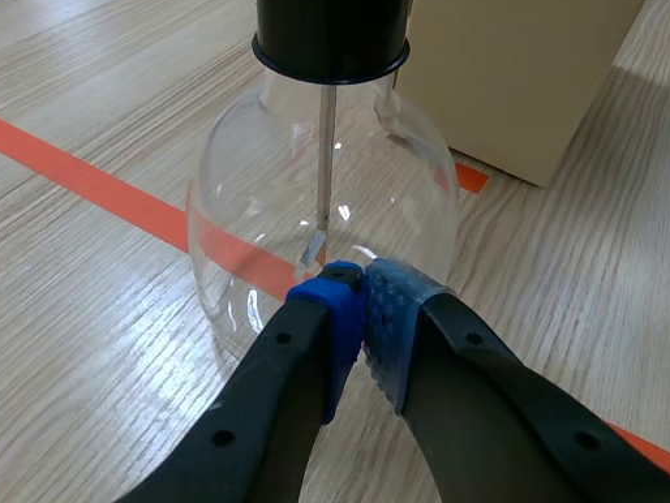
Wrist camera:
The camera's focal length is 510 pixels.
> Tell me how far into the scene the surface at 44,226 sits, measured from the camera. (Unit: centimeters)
Approximately 23.2 cm.
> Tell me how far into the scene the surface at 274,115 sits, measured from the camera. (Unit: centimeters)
Approximately 13.1 cm.
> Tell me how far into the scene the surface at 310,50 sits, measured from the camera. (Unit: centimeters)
Approximately 11.6 cm.
